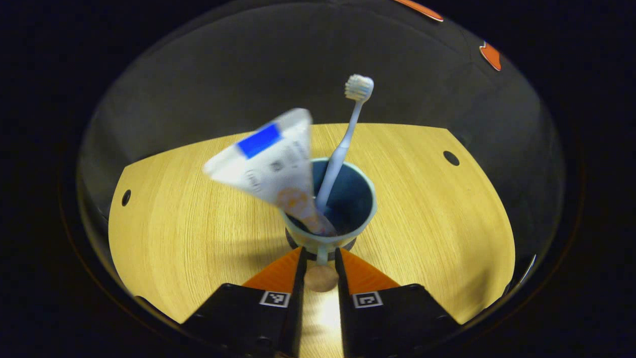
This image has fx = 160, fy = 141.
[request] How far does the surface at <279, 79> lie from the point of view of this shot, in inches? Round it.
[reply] From the lens, the surface at <279, 79> is about 10 inches away.
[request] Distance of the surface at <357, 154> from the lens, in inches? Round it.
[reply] The depth of the surface at <357, 154> is 15 inches.
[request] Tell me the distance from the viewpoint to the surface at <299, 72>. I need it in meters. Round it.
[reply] The camera is separated from the surface at <299, 72> by 0.25 meters.
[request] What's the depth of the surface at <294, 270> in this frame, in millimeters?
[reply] Measured from the camera, the surface at <294, 270> is 93 millimeters away.
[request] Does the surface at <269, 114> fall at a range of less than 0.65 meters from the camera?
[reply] yes
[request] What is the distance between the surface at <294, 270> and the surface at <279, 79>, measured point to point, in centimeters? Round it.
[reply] A straight line from the surface at <294, 270> to the surface at <279, 79> would be 34 centimeters long.
